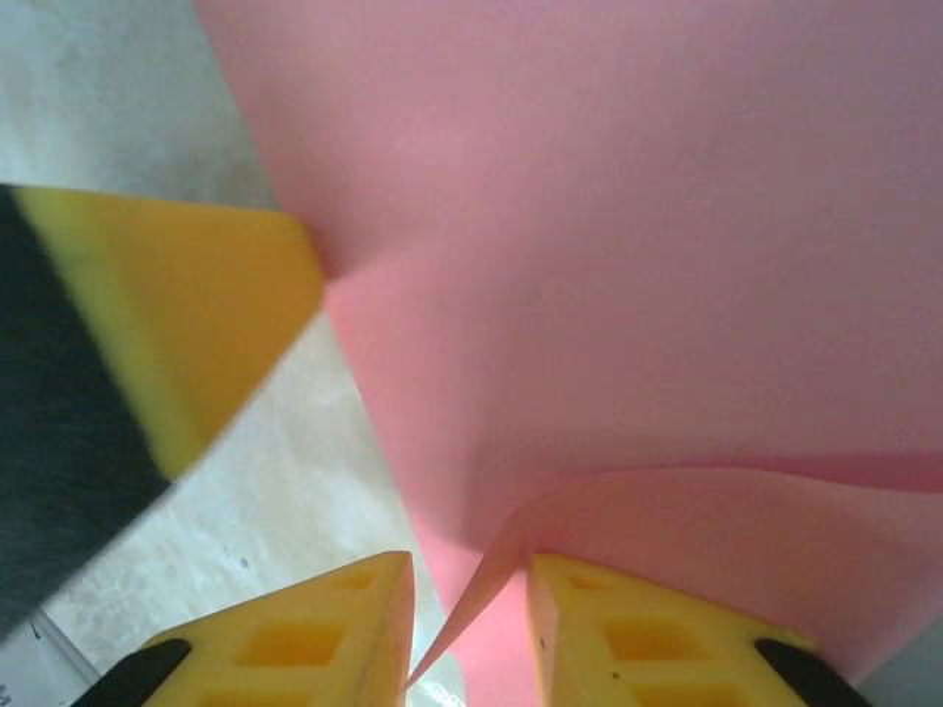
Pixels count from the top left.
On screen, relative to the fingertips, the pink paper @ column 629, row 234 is higher.
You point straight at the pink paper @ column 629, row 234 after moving 1 inch to the right and 2 inches up.
